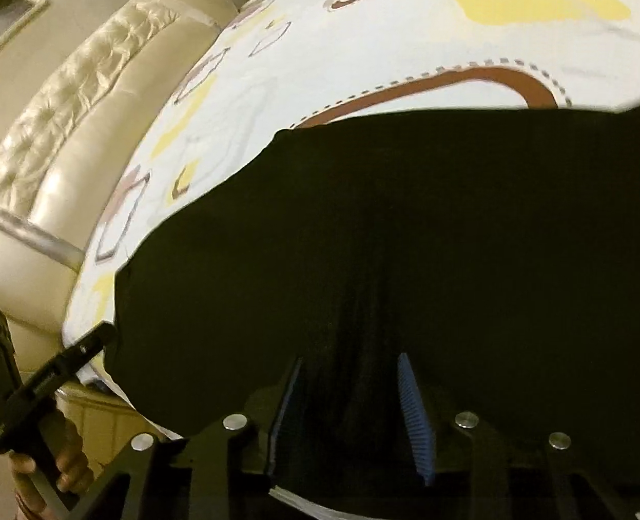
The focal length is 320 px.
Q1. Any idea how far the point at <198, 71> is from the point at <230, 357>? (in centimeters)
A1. About 115 cm.

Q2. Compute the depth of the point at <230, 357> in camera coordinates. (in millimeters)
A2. Close to 177 mm.

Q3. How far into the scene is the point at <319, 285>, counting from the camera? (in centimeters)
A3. The camera is 16 cm from the point at <319, 285>.

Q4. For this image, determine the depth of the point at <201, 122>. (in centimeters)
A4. Roughly 52 cm from the viewpoint.

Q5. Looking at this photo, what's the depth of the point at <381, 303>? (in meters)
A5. Approximately 0.13 m.

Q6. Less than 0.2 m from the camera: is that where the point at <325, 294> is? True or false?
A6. true

